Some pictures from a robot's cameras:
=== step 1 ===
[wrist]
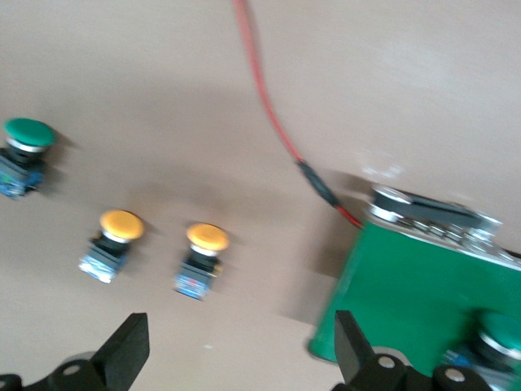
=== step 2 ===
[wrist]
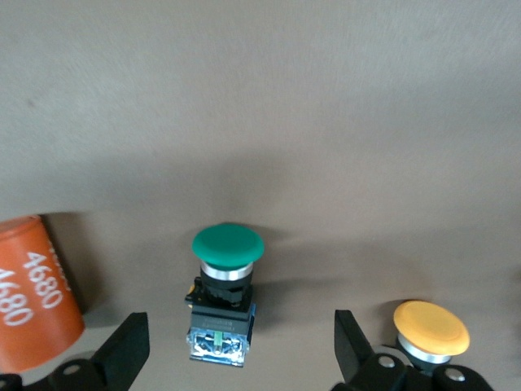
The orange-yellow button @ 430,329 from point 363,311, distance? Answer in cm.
3.9cm
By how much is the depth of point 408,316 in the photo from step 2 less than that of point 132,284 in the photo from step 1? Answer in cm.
20.2cm
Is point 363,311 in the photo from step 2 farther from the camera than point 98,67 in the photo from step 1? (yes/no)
No
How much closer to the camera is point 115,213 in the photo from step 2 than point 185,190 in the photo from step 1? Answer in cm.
14.1cm
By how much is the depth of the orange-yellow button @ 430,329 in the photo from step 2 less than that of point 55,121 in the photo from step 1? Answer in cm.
14.6cm
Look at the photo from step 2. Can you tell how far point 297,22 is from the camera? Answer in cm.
15.5cm
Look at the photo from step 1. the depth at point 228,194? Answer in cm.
33.0cm
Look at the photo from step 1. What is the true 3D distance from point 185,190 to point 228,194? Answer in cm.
4.5cm
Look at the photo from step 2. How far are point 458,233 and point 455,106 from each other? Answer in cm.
7.2cm
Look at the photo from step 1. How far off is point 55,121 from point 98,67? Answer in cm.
7.6cm
